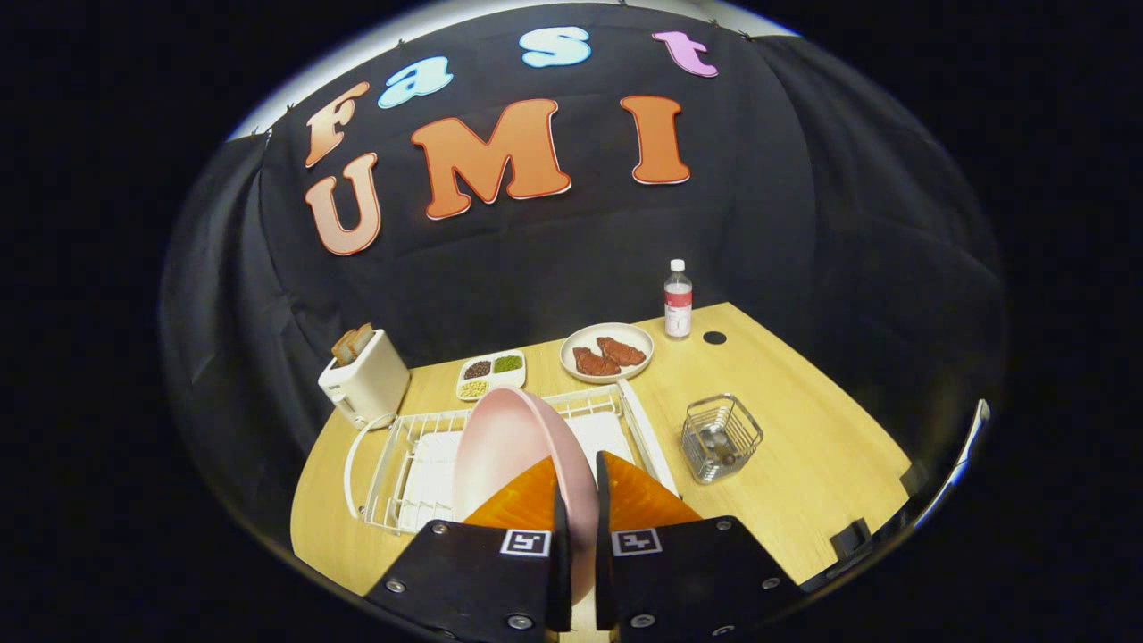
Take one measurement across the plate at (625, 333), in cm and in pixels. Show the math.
True size: about 19.6 cm
Edges: (560, 353), (653, 353)
Size in the image = 653 - 560 = 93 px
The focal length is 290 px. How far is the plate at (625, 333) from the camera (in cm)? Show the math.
Depth = focal length * true size / size in the image = 290 * 19.6 / 93 = 61.1 cm
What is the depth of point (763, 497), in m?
0.24
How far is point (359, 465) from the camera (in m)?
0.38
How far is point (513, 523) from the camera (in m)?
0.08
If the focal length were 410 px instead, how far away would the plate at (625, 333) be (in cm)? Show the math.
Depth = focal length * true size / size in the image = 410 * 19.6 / 93 = 86.4 cm
